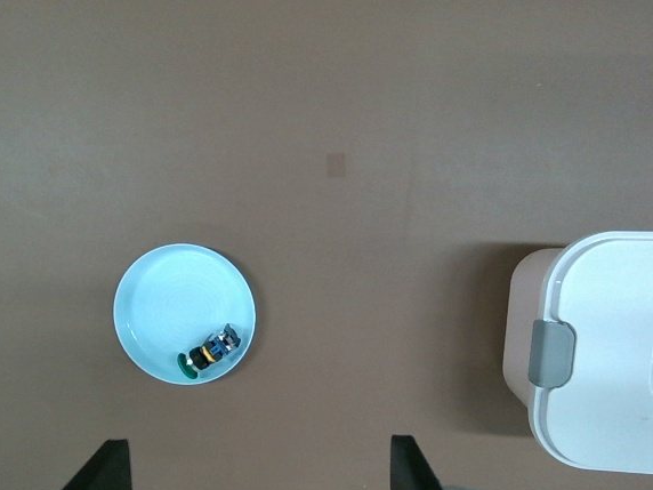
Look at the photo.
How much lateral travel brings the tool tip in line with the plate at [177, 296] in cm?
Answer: 14.0 centimetres to the left
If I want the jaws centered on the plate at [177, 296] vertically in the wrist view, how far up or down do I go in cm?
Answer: 0.3 centimetres up
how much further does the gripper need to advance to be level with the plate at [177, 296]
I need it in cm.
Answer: 41.7 centimetres
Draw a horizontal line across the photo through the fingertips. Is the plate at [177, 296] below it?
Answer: no
